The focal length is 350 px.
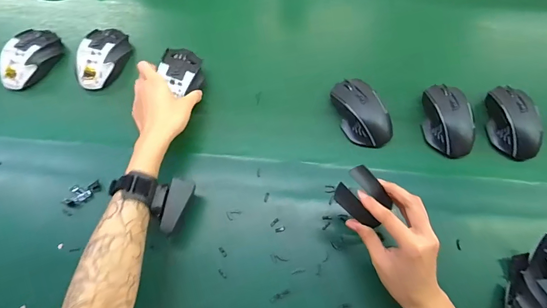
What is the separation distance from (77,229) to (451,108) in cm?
55.8

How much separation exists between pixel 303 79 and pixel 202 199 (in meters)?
0.59

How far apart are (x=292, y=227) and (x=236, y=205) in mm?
86

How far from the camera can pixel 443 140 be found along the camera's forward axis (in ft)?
1.72

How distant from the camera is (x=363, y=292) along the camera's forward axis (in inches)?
17.80

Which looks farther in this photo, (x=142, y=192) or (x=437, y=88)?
(x=437, y=88)

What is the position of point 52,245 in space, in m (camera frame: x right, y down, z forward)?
(-0.296, 0.122, 0.477)

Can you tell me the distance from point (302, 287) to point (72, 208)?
0.33 metres

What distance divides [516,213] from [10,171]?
2.420 ft

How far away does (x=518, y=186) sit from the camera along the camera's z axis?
0.53 meters

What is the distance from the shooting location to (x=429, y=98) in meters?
0.54

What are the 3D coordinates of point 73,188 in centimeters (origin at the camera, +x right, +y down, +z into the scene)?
(-28.4, 4.9, 50.5)

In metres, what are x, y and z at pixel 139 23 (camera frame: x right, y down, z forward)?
(-0.250, -0.245, 0.648)

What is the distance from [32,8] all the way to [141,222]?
1.667ft

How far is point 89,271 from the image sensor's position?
14.35 inches

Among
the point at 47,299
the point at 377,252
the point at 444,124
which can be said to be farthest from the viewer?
the point at 444,124

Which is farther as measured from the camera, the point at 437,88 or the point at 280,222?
the point at 437,88

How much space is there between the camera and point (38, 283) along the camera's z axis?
460 millimetres

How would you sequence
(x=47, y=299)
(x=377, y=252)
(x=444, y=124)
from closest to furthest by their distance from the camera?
1. (x=377, y=252)
2. (x=47, y=299)
3. (x=444, y=124)

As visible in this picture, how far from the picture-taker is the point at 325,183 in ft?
1.69

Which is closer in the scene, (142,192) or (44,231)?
(142,192)

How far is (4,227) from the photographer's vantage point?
0.49 metres

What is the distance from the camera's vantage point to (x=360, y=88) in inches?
21.31
